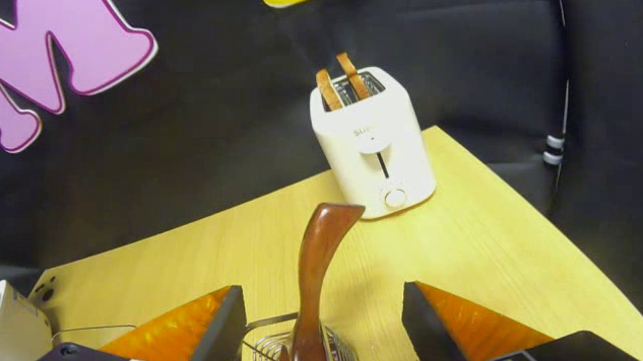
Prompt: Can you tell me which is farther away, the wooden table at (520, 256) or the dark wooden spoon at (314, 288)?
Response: It would be the wooden table.

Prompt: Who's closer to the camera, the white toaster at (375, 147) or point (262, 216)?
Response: Going with the white toaster at (375, 147).

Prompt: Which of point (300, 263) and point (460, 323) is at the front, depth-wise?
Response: Going with point (460, 323).

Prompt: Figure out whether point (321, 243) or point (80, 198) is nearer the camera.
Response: Should be point (321, 243).

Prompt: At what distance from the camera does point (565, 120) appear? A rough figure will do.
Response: That's 46 cm.

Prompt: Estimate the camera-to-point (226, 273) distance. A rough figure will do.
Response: I'd say 46 cm.

